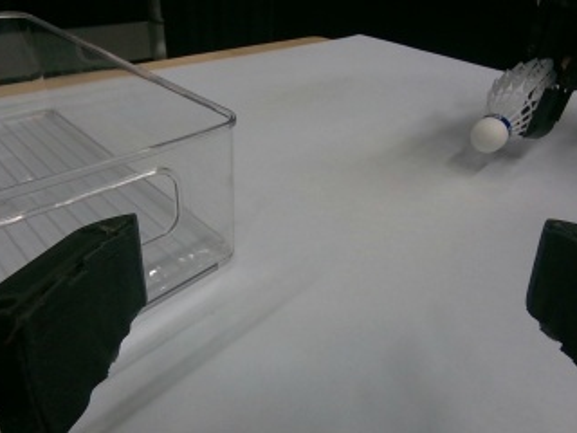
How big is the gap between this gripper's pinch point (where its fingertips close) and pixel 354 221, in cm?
13.6

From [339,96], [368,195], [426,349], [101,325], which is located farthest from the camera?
[339,96]

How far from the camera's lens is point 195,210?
172 millimetres

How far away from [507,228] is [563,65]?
0.471 feet

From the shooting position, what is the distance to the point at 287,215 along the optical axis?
0.244 m

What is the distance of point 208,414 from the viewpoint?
143 mm

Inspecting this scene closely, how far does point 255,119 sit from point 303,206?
14.0cm

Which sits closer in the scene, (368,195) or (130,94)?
(130,94)

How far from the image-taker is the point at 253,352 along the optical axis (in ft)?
0.541

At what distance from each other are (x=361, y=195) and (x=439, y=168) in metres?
0.085

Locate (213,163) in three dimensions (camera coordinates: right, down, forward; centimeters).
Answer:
(-3.1, -2.2, 16.4)

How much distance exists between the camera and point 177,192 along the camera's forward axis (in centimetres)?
15.8

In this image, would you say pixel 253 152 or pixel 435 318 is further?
pixel 253 152

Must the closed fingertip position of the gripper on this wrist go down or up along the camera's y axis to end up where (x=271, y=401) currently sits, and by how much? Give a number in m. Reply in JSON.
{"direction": "down", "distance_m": 0.063}

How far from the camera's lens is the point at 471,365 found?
0.168 metres

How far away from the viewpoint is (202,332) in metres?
0.171

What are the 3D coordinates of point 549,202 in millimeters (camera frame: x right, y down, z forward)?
(192, -10, 281)

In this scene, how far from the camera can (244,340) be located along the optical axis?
0.170 meters

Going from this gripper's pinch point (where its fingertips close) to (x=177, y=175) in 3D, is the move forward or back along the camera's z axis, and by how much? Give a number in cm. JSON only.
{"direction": "forward", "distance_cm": 4.0}

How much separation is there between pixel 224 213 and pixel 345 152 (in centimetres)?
16.2

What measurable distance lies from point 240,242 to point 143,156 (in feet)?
0.304

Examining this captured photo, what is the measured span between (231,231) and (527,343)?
0.493 feet

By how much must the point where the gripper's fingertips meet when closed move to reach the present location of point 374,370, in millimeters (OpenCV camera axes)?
(23, 57, 49)

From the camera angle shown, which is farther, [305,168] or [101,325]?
[305,168]

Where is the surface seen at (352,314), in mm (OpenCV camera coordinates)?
(30, 47, 185)

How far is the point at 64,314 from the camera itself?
2.45 inches

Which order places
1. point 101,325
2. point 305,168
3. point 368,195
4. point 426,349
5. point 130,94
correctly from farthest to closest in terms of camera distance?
1. point 305,168
2. point 368,195
3. point 130,94
4. point 426,349
5. point 101,325
